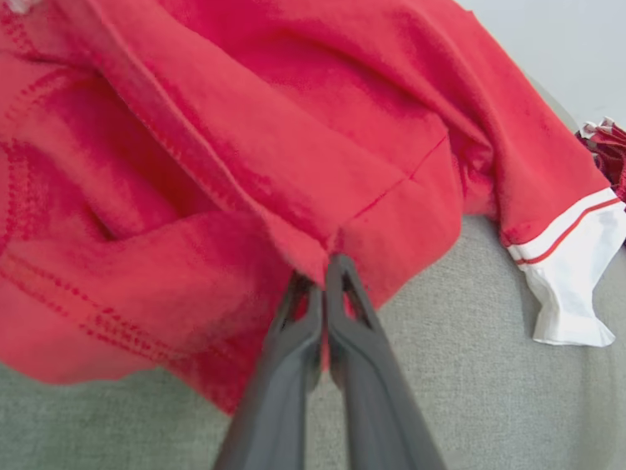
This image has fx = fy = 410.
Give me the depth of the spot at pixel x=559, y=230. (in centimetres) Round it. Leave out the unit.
24

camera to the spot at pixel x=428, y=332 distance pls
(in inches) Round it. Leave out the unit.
7

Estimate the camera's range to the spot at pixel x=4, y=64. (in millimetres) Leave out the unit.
95

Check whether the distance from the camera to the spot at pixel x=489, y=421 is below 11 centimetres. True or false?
false

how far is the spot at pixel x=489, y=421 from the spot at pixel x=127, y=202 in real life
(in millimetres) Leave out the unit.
195

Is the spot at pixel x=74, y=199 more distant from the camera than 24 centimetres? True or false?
false

